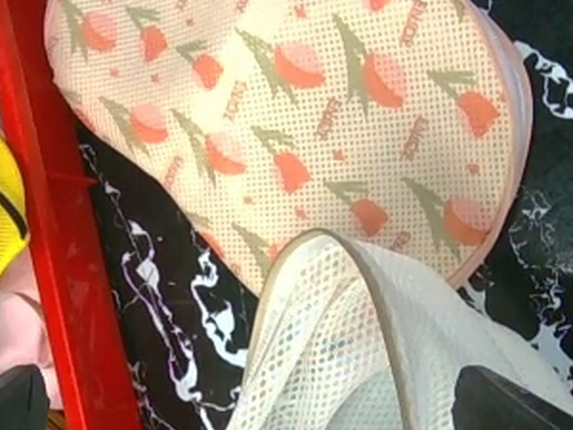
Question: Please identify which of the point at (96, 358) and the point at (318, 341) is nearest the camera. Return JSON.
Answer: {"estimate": "point at (318, 341)"}

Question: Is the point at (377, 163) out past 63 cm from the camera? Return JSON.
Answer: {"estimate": false}

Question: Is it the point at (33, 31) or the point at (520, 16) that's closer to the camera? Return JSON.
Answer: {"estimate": "point at (520, 16)"}

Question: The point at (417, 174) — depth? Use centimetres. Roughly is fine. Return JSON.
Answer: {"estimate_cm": 39}

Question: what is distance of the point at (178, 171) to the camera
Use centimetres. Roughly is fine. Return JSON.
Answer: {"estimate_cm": 44}

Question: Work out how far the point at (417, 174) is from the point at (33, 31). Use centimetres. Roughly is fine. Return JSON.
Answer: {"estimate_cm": 26}

